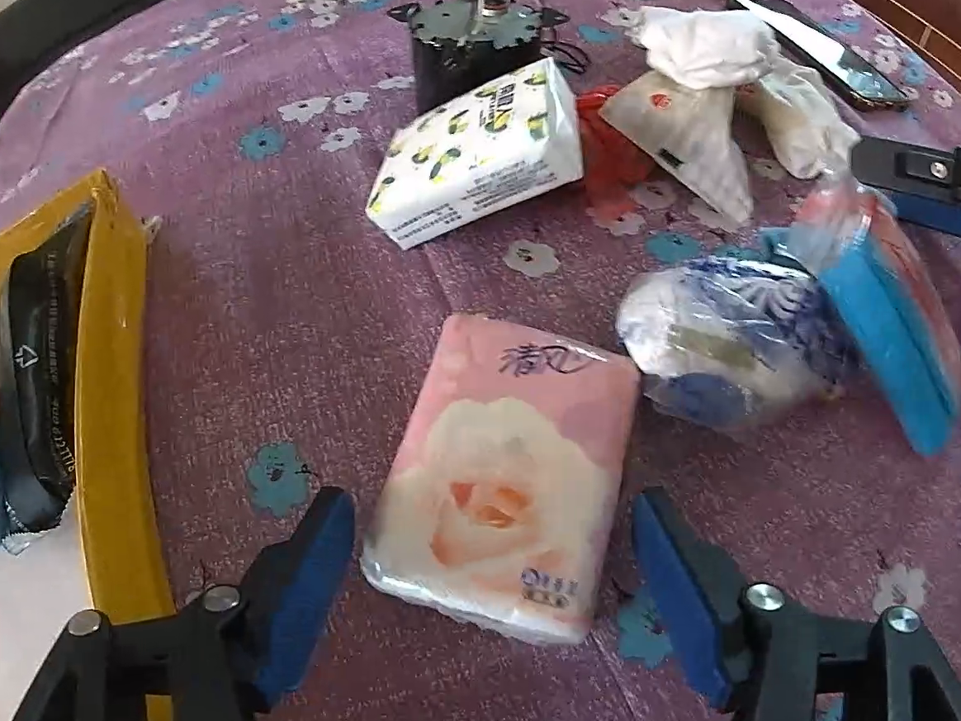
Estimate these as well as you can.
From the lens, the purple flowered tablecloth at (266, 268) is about 18.2cm away.
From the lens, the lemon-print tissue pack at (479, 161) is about 15.0cm away.
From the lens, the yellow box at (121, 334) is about 14.7cm away.
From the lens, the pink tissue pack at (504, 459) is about 11.3cm away.
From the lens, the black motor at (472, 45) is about 16.9cm away.
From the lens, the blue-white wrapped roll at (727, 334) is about 13.2cm away.
